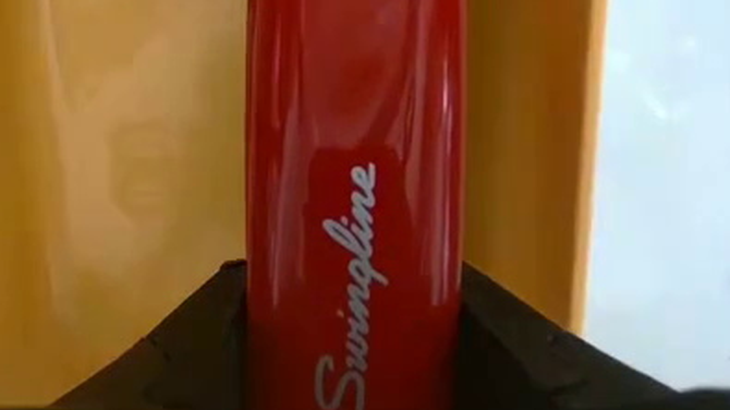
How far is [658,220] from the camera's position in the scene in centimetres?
21.5

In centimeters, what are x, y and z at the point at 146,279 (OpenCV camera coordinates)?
(-6.8, 2.3, 17.8)

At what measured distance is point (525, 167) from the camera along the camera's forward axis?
5.38 inches

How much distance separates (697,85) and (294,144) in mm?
174

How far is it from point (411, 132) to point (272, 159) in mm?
19

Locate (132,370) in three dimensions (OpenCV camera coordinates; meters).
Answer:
(-0.025, 0.018, 0.062)

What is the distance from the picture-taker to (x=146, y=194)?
0.174 meters

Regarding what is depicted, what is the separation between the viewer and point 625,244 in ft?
0.703

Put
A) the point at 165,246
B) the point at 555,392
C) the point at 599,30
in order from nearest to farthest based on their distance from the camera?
the point at 555,392 → the point at 599,30 → the point at 165,246

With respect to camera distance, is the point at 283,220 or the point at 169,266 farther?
the point at 169,266

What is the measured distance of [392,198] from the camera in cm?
8.0

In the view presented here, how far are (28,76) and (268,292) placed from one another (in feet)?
0.401

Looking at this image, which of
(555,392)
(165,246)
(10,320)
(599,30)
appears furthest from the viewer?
(165,246)

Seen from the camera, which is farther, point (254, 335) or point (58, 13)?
point (58, 13)

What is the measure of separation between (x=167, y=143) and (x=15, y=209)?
47 mm

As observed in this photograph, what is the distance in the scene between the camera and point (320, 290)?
0.260 ft

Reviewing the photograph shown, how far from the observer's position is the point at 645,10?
0.198 meters

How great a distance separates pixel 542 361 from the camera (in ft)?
0.233

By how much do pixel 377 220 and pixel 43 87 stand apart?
12.9 cm

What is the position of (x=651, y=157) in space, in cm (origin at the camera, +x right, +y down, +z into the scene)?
(9.2, -1.6, 20.8)

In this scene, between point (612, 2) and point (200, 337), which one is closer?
point (200, 337)

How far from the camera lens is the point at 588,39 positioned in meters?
0.116
